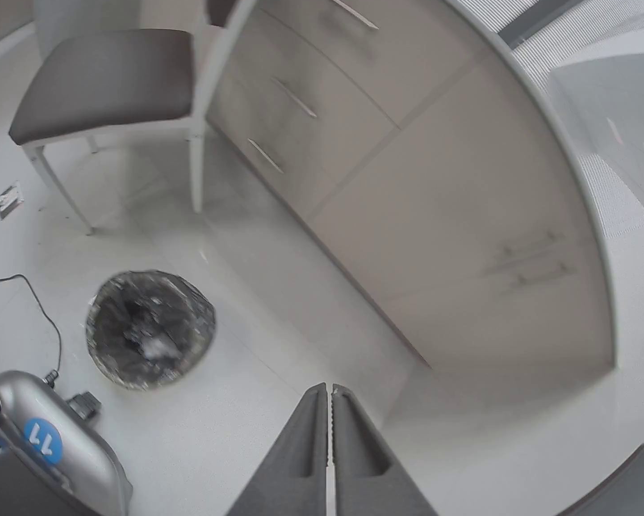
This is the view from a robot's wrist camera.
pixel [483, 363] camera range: 0.646 meters
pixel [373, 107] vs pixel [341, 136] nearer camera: pixel [373, 107]
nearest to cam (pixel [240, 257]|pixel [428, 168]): pixel [428, 168]
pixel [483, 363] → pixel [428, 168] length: 0.672 meters
